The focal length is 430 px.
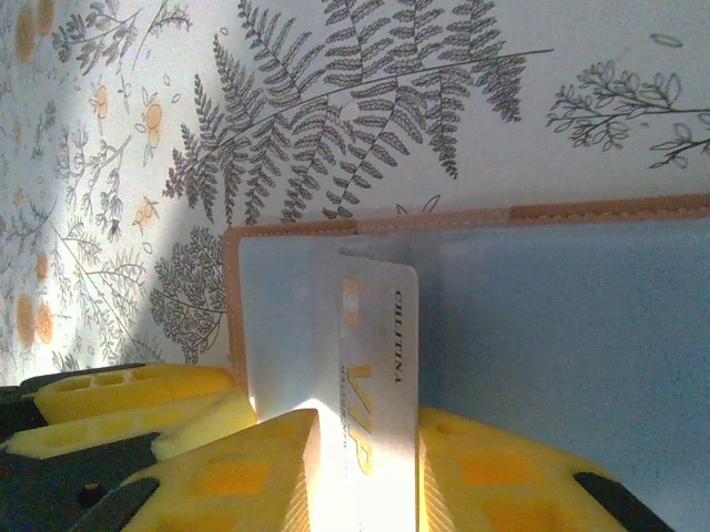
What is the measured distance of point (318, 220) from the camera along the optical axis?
0.139 meters

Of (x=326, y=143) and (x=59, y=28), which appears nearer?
(x=326, y=143)

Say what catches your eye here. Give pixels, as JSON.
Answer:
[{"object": "credit card", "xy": [383, 333]}]

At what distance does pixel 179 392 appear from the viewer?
0.510 feet

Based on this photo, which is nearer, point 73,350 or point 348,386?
point 348,386

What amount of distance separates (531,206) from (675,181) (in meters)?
0.027

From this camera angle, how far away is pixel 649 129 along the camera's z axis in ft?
0.280

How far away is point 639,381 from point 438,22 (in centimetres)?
9.6

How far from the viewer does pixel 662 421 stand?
0.080 m

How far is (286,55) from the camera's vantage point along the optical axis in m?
0.145

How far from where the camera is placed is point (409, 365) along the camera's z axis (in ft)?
0.282

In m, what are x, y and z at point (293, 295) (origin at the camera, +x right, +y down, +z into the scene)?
(-0.019, 0.009, 0.130)

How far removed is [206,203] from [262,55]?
61 millimetres

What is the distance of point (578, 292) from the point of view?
0.284ft

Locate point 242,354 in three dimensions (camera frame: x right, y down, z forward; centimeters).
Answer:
(-4.1, 3.2, 15.5)

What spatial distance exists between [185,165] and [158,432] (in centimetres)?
11.2

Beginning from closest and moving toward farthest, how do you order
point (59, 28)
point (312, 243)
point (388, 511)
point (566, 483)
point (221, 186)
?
point (566, 483) → point (388, 511) → point (312, 243) → point (221, 186) → point (59, 28)

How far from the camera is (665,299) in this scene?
7.8 centimetres
